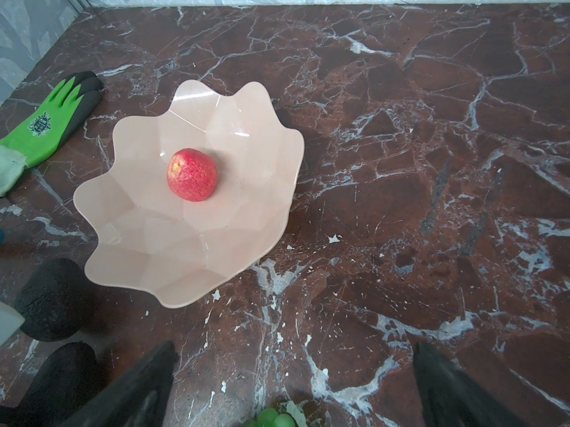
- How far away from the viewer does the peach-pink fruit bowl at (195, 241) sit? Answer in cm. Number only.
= 28.8
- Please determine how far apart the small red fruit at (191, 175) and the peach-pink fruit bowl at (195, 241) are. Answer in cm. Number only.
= 7.2
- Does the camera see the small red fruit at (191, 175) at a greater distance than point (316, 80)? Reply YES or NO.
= NO
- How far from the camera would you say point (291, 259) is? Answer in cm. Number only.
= 26.9
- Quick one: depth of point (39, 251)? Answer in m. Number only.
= 0.342
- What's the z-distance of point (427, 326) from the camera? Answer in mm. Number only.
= 220
